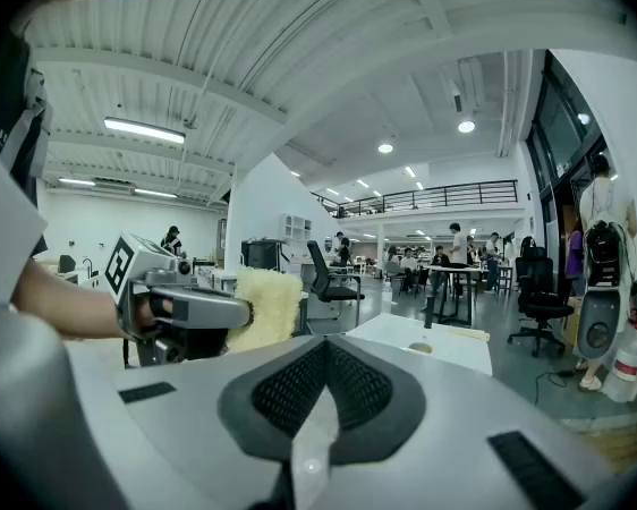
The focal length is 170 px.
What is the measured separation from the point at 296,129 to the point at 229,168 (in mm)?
2018

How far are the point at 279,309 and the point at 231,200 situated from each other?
339.0 cm

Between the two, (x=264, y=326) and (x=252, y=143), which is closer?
(x=264, y=326)

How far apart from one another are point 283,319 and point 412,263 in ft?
15.846

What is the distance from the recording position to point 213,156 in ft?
9.175

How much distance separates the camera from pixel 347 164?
7.775m

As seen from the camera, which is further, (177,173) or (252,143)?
(177,173)

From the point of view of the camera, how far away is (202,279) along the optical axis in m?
2.819

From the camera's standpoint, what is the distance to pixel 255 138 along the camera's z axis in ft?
7.471

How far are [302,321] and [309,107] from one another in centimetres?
215.6

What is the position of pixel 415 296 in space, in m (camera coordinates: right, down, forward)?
(2.224, 0.969, 3.533)

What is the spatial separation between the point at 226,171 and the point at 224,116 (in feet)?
4.818

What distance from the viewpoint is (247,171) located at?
9.845 ft

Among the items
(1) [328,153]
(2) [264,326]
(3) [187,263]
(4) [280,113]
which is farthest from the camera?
(1) [328,153]

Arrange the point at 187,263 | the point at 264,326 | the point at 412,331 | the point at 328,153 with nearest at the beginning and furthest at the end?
the point at 264,326 → the point at 187,263 → the point at 412,331 → the point at 328,153

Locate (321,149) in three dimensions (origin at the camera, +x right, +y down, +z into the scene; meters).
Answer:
(0.089, -4.840, 7.008)

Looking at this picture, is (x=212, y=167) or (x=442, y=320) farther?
(x=212, y=167)

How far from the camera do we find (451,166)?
5012mm

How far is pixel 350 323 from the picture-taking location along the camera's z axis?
2.149 metres

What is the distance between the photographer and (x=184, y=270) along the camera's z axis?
19.1cm

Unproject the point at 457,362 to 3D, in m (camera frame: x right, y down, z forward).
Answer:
(0.544, 0.432, 0.492)

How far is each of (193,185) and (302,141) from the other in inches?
187.79

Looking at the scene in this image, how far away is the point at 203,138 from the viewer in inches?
85.86
